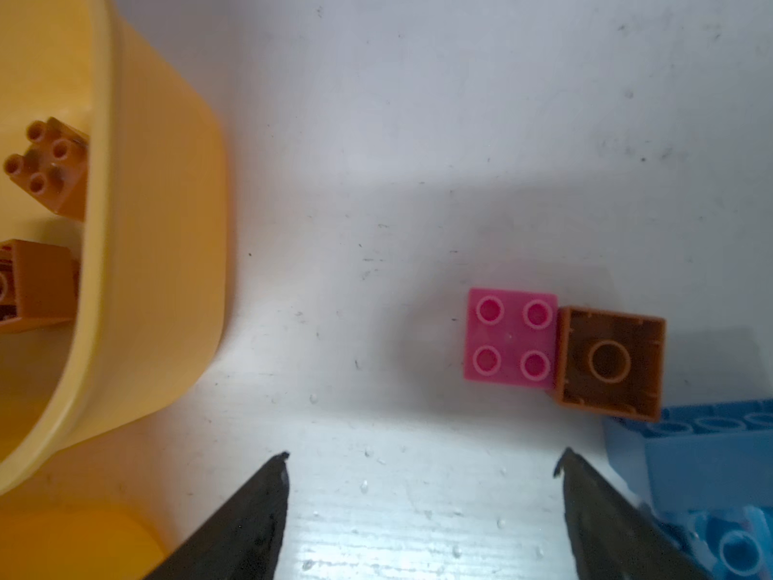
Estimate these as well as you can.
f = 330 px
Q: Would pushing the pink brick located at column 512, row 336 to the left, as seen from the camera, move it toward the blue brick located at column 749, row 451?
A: No.
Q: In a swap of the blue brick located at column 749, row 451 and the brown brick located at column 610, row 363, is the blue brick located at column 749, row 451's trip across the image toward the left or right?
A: Left.
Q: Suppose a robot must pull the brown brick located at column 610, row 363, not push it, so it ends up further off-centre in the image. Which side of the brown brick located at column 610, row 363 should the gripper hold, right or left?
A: Right.
